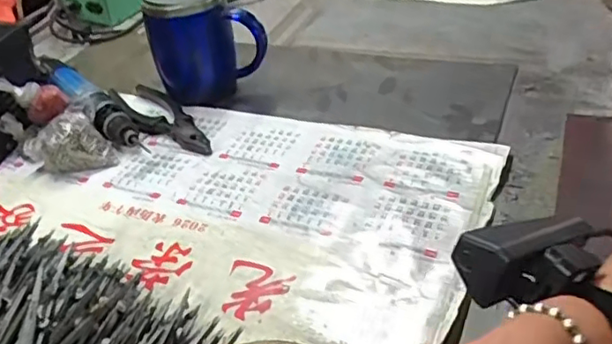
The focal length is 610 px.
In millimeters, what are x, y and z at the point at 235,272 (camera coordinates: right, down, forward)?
(-51, 73, 441)

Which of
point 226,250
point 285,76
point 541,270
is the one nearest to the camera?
point 541,270

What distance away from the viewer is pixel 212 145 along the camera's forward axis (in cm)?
57.7

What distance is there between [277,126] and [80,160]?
0.606 feet

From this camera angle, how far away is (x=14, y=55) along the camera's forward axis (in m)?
0.624

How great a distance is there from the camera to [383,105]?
1.960ft

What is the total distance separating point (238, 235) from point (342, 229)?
0.081 metres

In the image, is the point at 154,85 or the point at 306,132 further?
the point at 154,85

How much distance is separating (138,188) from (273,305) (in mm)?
194

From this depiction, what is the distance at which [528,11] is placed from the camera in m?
0.755

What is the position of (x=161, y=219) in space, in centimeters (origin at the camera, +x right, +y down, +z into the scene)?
(-11.9, 3.9, 49.9)

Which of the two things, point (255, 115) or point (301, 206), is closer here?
point (301, 206)

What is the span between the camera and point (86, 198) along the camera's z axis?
1.751ft

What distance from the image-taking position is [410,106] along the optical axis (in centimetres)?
59.3

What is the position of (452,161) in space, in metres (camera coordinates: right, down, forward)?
(0.124, -0.009, 0.514)

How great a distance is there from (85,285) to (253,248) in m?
0.121

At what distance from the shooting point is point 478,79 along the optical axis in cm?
63.2

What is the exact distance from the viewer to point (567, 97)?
587mm

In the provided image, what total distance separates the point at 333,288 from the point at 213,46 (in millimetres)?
311

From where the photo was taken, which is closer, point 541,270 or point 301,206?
point 541,270

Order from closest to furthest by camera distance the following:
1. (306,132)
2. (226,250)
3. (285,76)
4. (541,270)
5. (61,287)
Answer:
(541,270)
(61,287)
(226,250)
(306,132)
(285,76)

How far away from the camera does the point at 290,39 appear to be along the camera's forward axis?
2.490 ft

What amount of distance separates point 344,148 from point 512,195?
0.152 m
